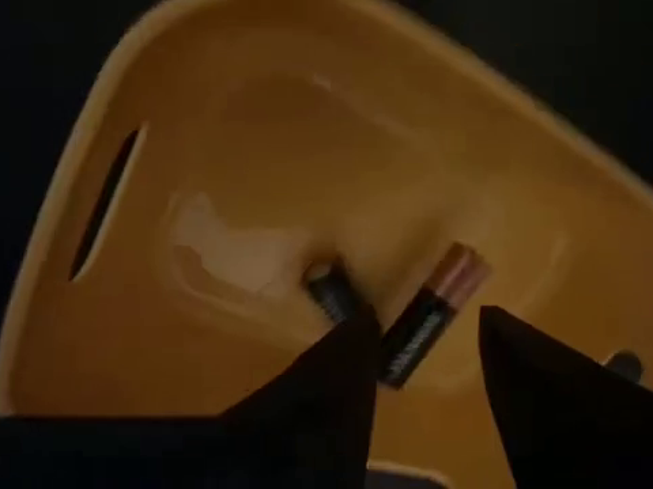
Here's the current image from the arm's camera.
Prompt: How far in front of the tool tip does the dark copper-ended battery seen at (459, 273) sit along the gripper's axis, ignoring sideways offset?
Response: Estimated 23 millimetres.

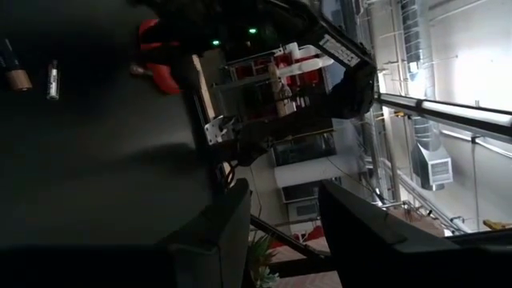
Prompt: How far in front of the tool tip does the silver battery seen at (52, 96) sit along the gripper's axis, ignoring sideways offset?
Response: Estimated 167 millimetres.

